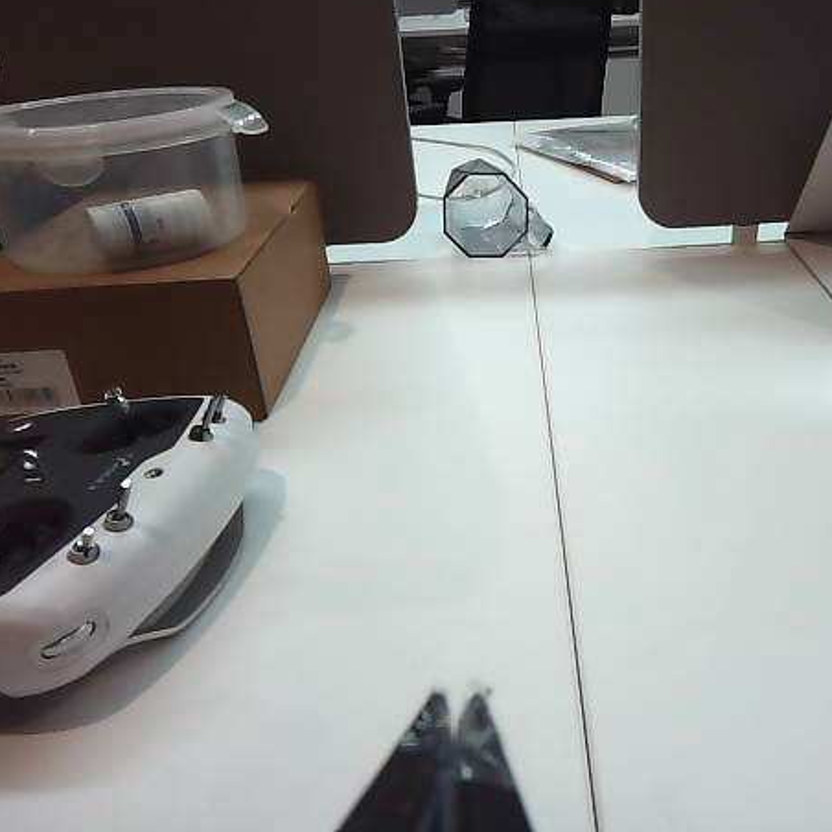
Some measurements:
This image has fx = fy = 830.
1. Which direction, left or right, aligns the end effector with the brown cardboard box near (138, 300)?
Left
2. Give the along-axis distance from the fingertip plane to the white remote controller near (74, 508). Give it in mm.
198 millimetres
3. camera to the brown cardboard box near (138, 300) distance pls
Give it in mm.
462 millimetres
